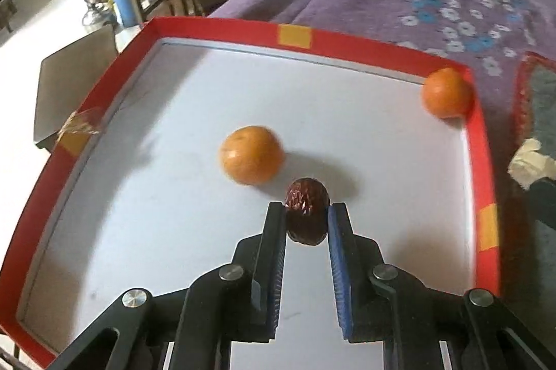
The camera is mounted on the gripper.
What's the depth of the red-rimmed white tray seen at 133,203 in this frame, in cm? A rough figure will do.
16 cm

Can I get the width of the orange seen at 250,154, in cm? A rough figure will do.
3 cm

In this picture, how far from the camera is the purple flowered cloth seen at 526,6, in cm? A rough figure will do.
35 cm

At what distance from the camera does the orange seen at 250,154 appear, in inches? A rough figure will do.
6 in

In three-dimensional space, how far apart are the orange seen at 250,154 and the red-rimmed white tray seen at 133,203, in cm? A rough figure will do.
8 cm

